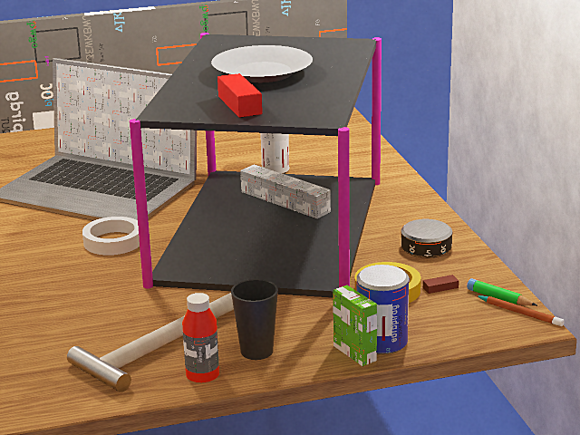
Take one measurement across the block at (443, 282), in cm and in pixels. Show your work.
Physical size ≈ 5.6 cm
Edge pixels: (423, 287), (458, 280)
Size in pixels = √((458 - 423)² + (287 - 280)²) = 36 px
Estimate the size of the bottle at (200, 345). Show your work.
Physical size ≈ 12.6 cm
Edge pixels: (197, 293), (203, 381)
Size in pixels = √((203 - 197)² + (381 - 293)²) = 88 px
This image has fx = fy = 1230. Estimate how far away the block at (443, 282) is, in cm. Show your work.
Distance = focal length × physical size / size in pixels = 1230 × 5.6 / 36 = 191.3 cm
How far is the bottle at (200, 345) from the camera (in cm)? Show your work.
Distance = focal length × physical size / size in pixels = 1230 × 12.6 / 88 = 176.1 cm
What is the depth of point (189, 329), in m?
1.664
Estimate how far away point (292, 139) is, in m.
2.521
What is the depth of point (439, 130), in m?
4.296
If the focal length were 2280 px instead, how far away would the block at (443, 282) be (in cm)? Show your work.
Distance = focal length × physical size / size in pixels = 2280 × 5.6 / 36 = 354.7 cm
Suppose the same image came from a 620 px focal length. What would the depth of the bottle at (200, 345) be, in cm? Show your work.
Distance = focal length × physical size / size in pixels = 620 × 12.6 / 88 = 88.8 cm
